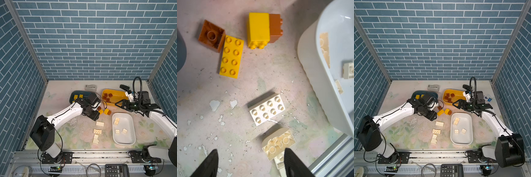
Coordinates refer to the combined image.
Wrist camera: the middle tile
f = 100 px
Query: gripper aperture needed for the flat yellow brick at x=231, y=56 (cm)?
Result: 3.2 centimeters
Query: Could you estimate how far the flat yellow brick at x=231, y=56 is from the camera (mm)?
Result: 177 millimeters
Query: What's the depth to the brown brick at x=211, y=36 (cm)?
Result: 16.2 centimeters
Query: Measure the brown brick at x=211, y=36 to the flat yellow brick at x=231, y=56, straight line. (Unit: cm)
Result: 4.1 centimeters
